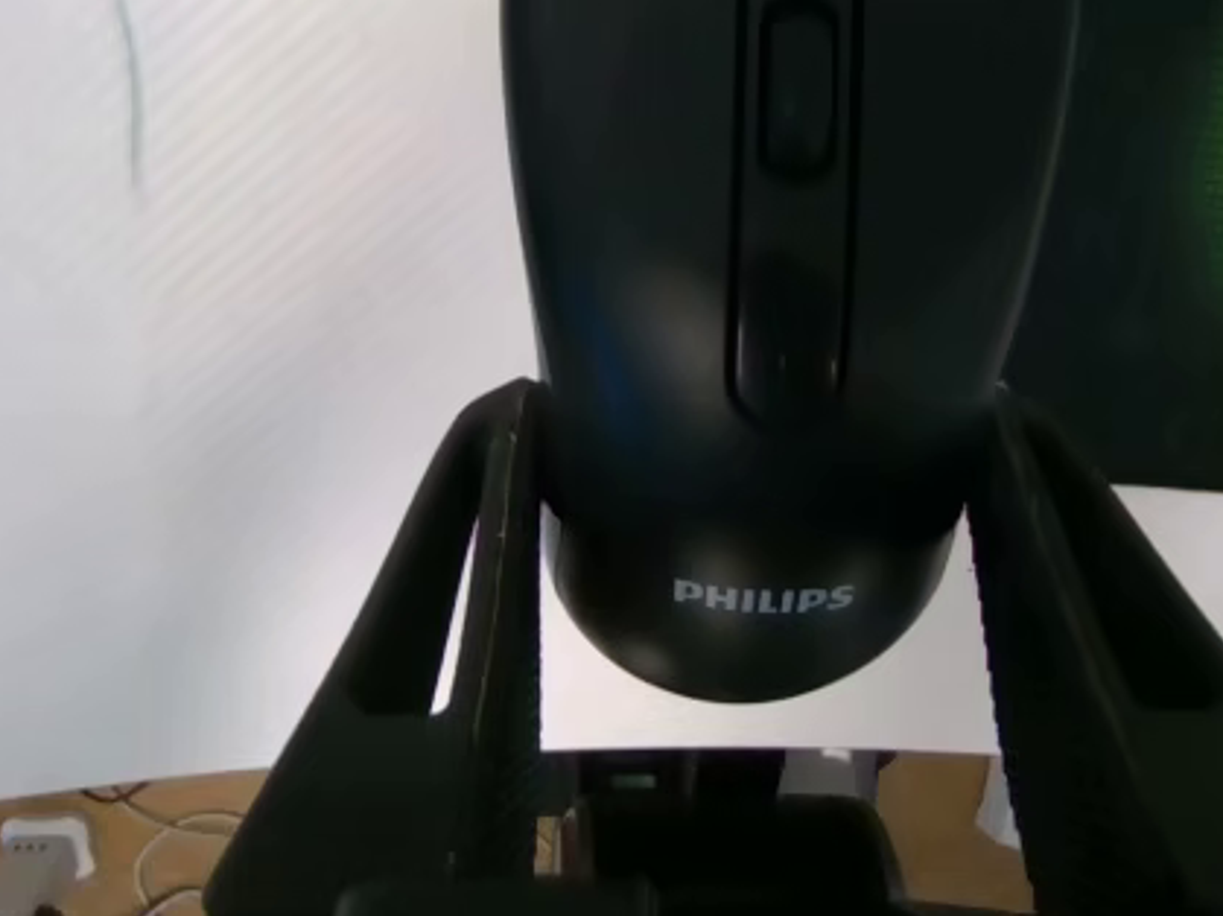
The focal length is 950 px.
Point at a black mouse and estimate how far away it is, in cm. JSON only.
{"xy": [786, 88], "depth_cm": 8.8}
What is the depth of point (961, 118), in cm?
9.2
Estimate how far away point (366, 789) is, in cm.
7.5
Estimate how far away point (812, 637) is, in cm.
11.0
